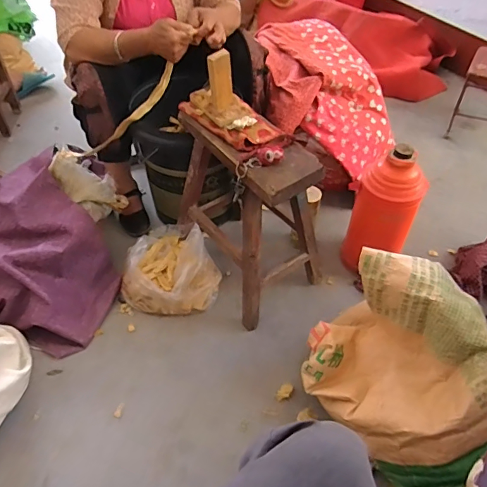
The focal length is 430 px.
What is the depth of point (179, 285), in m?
1.081
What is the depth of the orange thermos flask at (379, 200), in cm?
108.9
